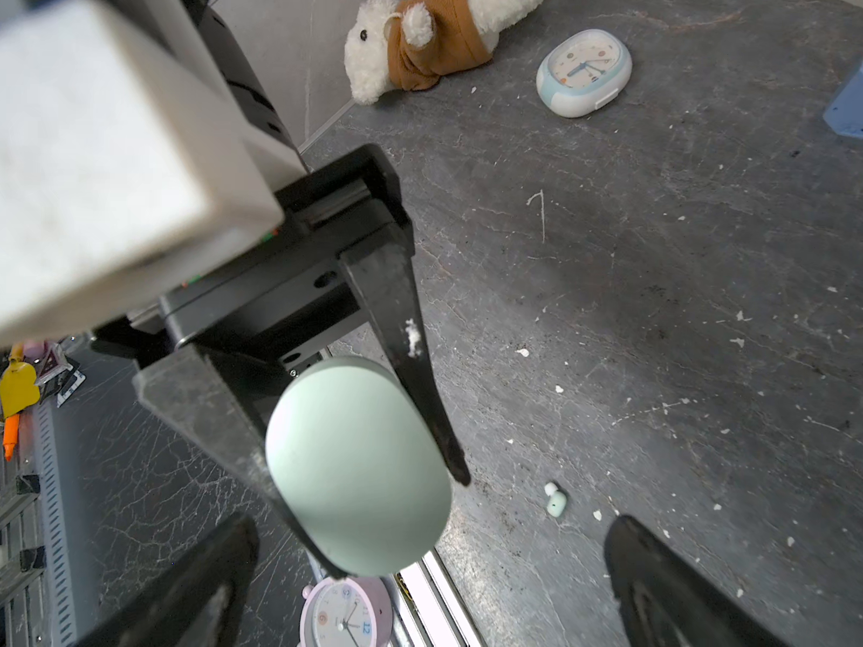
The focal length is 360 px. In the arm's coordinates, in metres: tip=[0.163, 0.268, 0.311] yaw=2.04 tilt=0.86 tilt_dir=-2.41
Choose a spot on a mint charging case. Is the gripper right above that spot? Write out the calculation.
Mint charging case: pixel (357, 465)
Spot straight below the gripper: (437, 527)
Gap right in the picture: about -0.017 m
Gap up in the picture: about 0.014 m
Picture right, in the arm's axes = (cos(yaw), sin(yaw)) = (cos(2.04), sin(2.04)) = (-0.452, 0.892)
Picture up, in the arm's axes = (-sin(yaw), cos(yaw)) = (-0.892, -0.452)
Move = gap right * picture right + gap up * picture up = -0.017 * (-0.452, 0.892) + 0.014 * (-0.892, -0.452) = (-0.005, -0.021) m
New position = tip + move = (0.163, 0.268) + (-0.005, -0.021) = (0.158, 0.247) m
Length of the move = sqrt((-0.005)^2 + (-0.021)^2) = 0.022 m
Lined up (within 0.02 m)? 0.022 >= 0.02, so no
